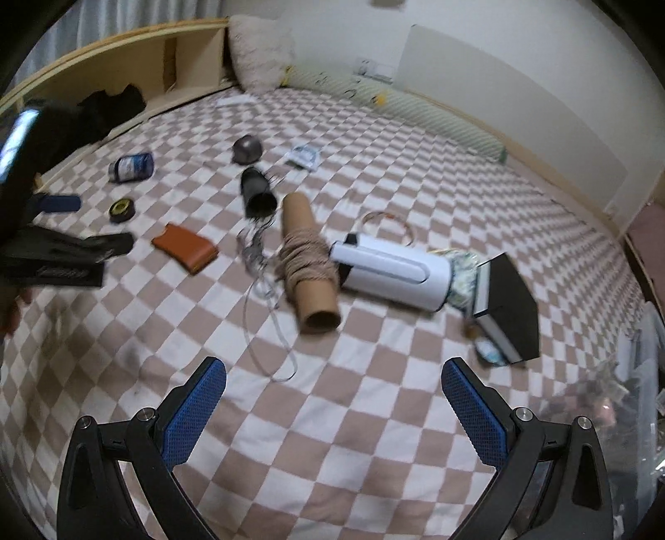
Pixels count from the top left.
the cardboard tube at <315, 300> depth (from camera) (cm) = 23.3
the white cylinder at <384, 268> depth (from camera) (cm) = 26.5
the white cylinder at <384, 268> real width (cm) = 6.1
d(the white cylinder at <384, 268>, the cardboard tube at <315, 300>) (cm) = 8.3
true length of the white cylinder at <384, 268> (cm) = 13.5
